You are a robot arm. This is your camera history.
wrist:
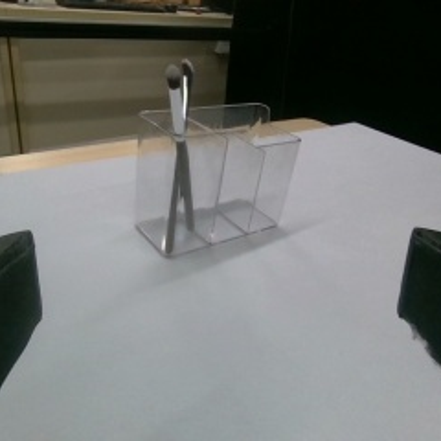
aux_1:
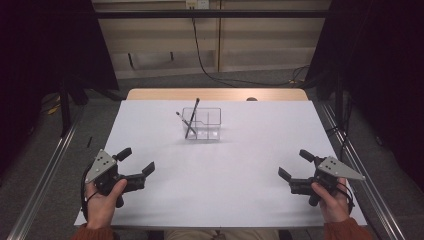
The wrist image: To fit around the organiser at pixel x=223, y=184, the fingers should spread 5in.
